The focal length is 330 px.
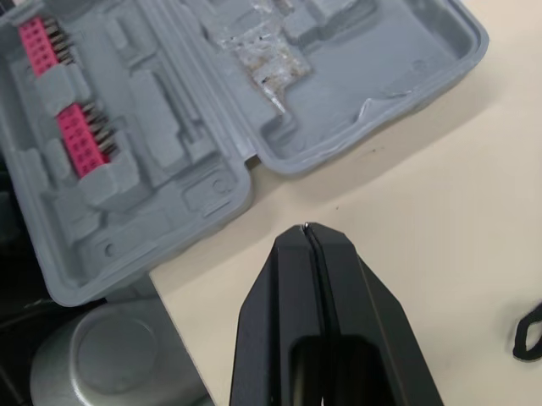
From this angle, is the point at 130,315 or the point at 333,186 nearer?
the point at 333,186

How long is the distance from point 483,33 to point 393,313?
0.493 feet

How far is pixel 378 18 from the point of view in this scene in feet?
0.582

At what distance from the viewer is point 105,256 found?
17.5cm

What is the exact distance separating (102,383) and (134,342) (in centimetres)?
3.3

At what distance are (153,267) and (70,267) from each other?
48mm

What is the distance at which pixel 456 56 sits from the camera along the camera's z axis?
16.2 cm

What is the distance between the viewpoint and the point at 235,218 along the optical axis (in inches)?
6.51

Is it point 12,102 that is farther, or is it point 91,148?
point 12,102

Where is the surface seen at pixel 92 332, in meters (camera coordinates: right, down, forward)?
(-0.132, 0.094, 0.239)

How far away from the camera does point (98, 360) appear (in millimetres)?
231

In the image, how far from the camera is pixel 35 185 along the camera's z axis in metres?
0.186

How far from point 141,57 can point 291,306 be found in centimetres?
19.4

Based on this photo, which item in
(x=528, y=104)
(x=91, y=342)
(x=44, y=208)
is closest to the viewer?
(x=528, y=104)

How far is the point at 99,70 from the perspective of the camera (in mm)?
206

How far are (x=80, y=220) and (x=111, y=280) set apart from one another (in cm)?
4.6

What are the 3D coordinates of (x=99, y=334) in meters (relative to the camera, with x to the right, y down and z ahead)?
(-0.128, 0.096, 0.241)

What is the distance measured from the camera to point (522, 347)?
14.2cm

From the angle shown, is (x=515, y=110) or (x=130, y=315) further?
(x=130, y=315)

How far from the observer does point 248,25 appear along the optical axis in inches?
7.72

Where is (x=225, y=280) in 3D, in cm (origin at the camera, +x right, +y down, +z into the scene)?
(-2.4, 3.9, 16.9)

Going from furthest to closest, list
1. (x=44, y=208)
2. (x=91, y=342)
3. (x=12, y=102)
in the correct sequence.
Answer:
(x=91, y=342)
(x=12, y=102)
(x=44, y=208)

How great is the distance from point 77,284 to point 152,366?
11.5 centimetres
